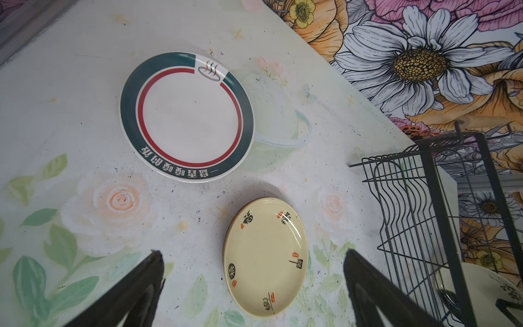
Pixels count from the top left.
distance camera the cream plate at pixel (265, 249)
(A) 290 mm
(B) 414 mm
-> (A)
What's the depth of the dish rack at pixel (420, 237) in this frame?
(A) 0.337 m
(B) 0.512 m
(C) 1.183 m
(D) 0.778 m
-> (B)
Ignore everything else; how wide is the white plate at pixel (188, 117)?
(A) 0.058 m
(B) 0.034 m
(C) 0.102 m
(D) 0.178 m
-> (D)
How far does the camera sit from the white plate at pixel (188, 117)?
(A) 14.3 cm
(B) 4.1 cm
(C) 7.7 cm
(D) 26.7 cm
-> (D)
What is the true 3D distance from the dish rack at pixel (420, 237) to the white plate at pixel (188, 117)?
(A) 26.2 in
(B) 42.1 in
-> (A)
